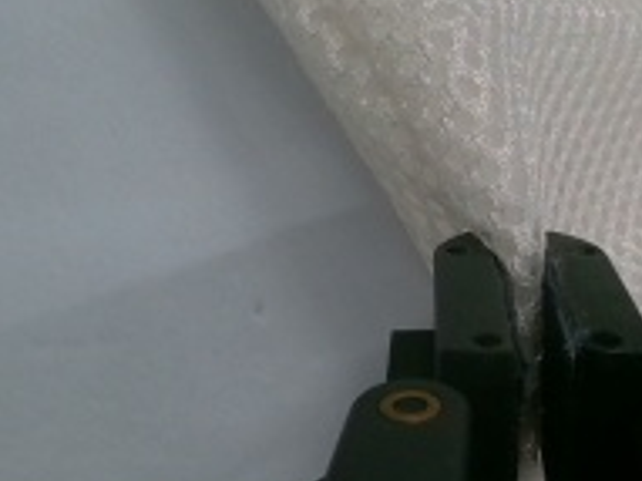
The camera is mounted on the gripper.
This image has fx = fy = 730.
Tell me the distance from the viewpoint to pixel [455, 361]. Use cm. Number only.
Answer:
7.5
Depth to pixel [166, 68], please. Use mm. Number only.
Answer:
139
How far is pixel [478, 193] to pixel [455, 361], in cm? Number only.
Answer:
3.6
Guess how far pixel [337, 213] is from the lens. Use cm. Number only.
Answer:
13.3
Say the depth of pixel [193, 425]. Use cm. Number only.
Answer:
11.7
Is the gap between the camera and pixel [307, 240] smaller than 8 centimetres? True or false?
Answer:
false
